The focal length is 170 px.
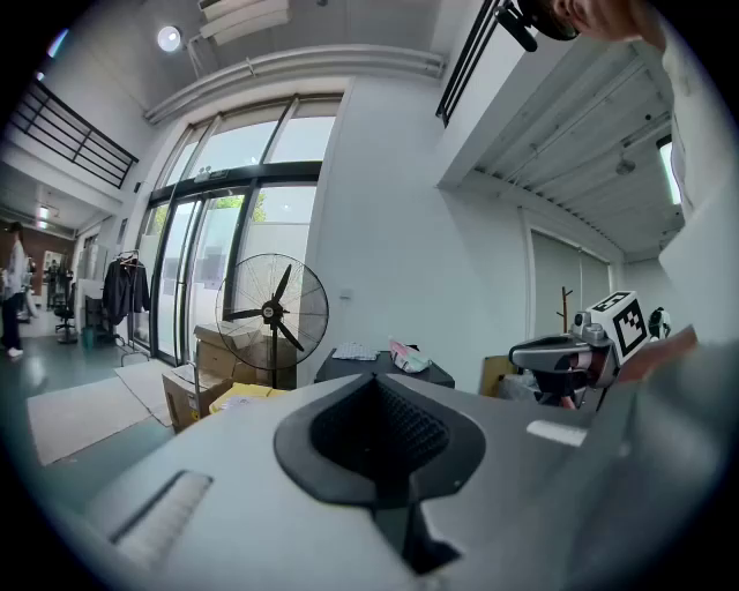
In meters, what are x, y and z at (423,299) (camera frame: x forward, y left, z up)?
(1.420, -0.421, -0.068)

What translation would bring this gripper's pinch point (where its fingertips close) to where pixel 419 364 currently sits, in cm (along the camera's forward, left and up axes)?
(62.1, -20.2, -27.4)

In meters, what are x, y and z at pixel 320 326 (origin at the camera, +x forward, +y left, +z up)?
(1.135, 0.354, -0.235)

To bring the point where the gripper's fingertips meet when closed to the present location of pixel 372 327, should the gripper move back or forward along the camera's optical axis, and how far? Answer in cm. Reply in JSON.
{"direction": "forward", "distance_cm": 127.0}

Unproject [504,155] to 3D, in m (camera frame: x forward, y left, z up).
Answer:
(1.147, -1.235, 1.286)

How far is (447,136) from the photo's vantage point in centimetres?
119.1

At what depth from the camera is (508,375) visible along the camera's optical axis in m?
1.347

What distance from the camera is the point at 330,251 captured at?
4.567ft

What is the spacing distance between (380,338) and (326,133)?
253.3 cm

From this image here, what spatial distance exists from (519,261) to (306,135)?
9.772 ft

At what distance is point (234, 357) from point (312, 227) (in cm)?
124.4

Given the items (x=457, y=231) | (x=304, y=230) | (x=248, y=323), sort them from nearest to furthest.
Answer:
(x=248, y=323)
(x=457, y=231)
(x=304, y=230)

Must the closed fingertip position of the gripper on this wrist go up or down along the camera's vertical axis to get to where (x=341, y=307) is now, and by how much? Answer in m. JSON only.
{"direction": "down", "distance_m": 0.077}

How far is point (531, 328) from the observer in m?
1.491

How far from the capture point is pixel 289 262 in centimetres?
107.7

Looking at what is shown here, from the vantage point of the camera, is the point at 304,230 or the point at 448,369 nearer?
the point at 448,369

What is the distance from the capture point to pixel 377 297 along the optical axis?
139.8 cm

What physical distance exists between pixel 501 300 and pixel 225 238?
3.053 m

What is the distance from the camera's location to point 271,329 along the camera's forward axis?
1.065m

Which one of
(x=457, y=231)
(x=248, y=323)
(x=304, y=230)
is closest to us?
(x=248, y=323)

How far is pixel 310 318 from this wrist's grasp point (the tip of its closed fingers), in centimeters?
115.3

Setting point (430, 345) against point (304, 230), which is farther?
point (304, 230)

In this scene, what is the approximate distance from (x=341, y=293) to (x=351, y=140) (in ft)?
5.179

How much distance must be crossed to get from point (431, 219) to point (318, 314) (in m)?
1.249

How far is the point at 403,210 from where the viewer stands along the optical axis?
144.9 cm

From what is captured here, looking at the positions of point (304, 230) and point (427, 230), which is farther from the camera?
point (304, 230)

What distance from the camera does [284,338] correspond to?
1139mm
